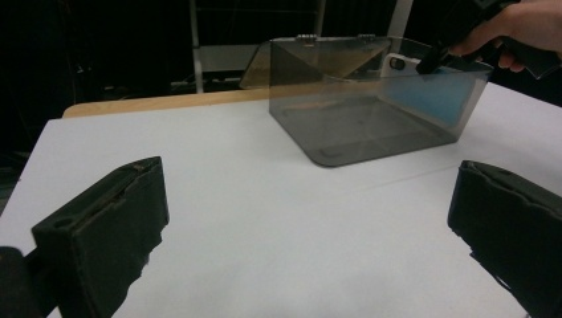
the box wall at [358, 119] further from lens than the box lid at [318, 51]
No.
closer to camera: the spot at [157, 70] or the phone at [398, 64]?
phone at [398, 64]
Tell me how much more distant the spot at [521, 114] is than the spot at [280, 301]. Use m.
0.296
